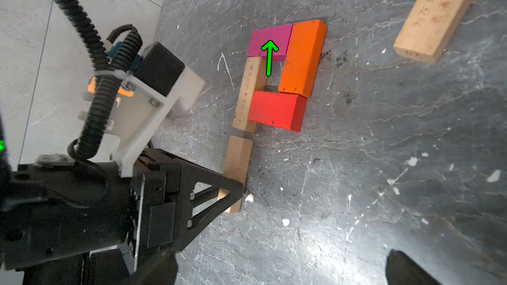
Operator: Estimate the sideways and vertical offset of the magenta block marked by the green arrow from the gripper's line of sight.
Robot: left: 1.6 centimeters, then up: 6.8 centimeters
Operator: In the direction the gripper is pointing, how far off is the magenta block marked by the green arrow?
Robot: 17.6 centimeters
